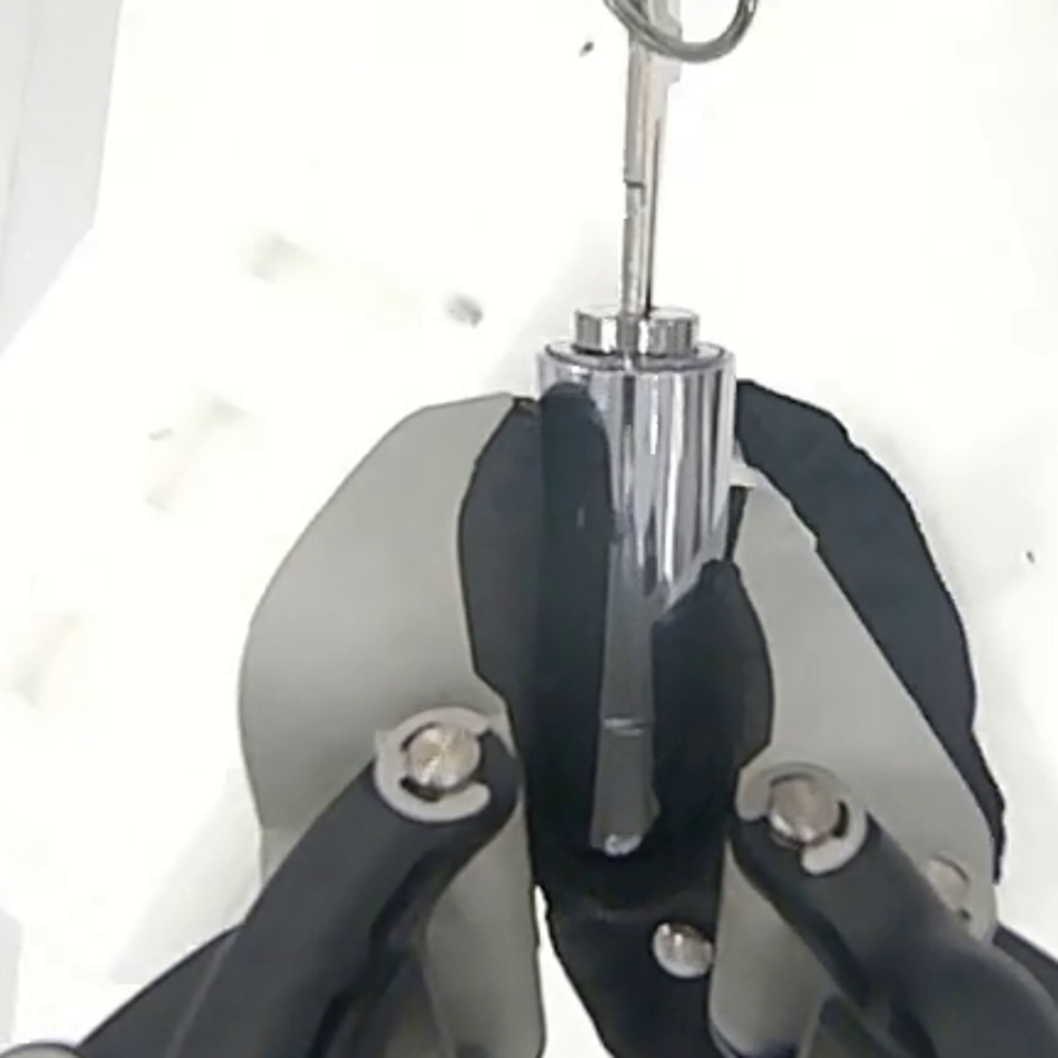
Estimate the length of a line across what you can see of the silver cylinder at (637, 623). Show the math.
True size ≈ 5.0 cm
Opposite edges: (637, 322), (637, 845)
Size in pixels = 845 - 322 = 523 px
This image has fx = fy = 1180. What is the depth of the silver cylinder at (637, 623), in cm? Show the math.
Depth = focal length × true size / size in pixels = 1180 × 5.0 / 523 = 11.3 cm
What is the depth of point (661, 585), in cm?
10.8
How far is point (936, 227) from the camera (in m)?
0.413
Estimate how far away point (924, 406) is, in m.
0.391
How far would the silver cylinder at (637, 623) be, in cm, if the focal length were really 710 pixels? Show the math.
Depth = focal length × true size / size in pixels = 710 × 5.0 / 523 = 6.8 cm
